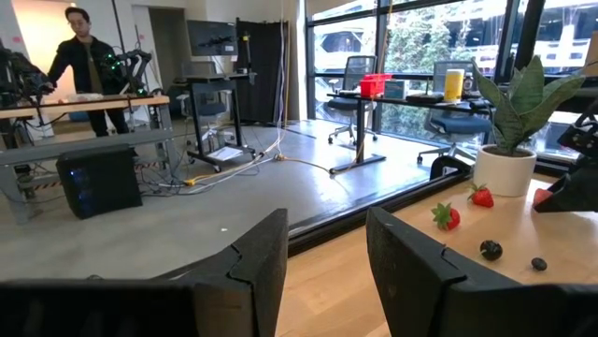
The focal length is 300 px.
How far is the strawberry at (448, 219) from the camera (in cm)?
45.0
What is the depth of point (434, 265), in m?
0.065
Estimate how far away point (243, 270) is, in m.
0.063
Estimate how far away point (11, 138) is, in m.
2.380
